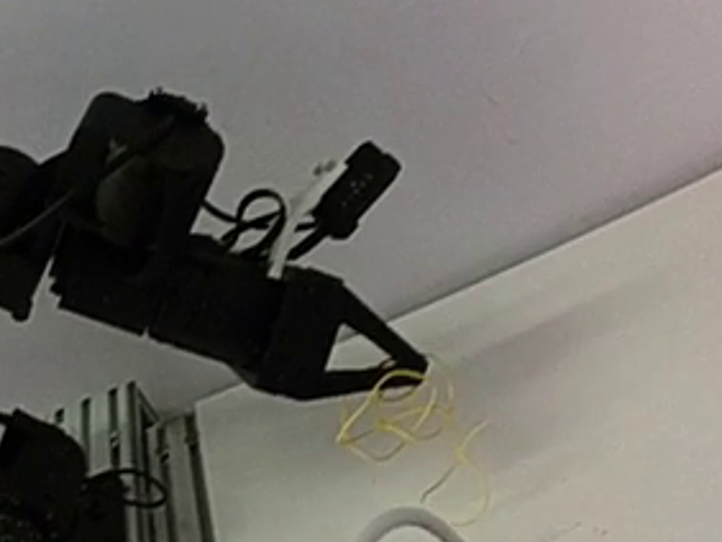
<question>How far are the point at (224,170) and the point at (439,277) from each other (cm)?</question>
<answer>My estimate is 22.7 centimetres.</answer>
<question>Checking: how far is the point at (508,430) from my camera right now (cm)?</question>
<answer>Maybe 64.9 centimetres.</answer>
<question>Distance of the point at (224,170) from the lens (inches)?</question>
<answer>That's 27.3 inches.</answer>
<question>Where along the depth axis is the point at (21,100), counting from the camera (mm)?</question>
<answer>Estimated at 618 millimetres.</answer>
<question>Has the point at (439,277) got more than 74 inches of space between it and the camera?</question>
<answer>no</answer>
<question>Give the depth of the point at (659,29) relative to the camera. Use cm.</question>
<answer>Estimated at 72.9 centimetres.</answer>
